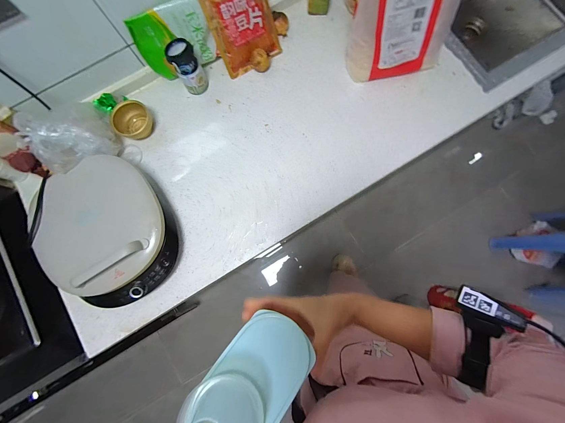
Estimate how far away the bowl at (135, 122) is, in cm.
67.5
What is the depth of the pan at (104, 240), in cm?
58.5
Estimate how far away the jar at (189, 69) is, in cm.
65.1
